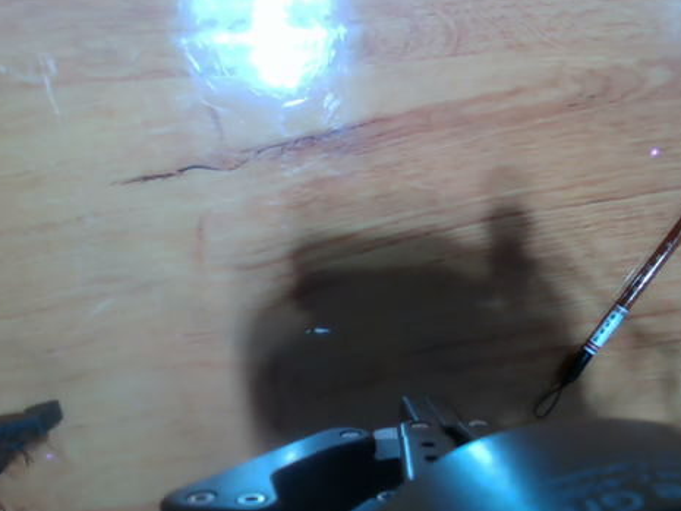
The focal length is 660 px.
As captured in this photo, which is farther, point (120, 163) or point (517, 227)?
point (517, 227)

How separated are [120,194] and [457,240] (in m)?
0.211

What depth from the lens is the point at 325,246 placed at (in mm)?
416

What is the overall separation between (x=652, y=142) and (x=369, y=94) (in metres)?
0.178

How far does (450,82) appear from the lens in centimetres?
40.3

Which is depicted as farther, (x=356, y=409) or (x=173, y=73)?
(x=356, y=409)

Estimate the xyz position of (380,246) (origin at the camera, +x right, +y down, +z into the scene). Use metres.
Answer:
(0.025, -0.006, 0.419)

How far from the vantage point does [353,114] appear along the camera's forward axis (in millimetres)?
402

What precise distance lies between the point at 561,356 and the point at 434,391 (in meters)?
0.087

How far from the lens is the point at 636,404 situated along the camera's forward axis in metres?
0.453

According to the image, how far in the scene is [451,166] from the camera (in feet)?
1.354

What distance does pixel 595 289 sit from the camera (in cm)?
43.5

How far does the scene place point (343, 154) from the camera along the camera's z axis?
0.406 metres

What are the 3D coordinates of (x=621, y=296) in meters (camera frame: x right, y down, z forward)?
(0.181, 0.027, 0.437)

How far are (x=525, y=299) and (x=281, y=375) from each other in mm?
165

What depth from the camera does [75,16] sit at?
0.380 m

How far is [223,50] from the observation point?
0.390 metres

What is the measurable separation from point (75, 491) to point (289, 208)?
237 millimetres

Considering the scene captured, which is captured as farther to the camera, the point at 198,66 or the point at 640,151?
the point at 640,151

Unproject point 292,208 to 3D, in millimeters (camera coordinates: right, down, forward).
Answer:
(-30, -29, 410)

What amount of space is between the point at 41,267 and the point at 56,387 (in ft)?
0.260
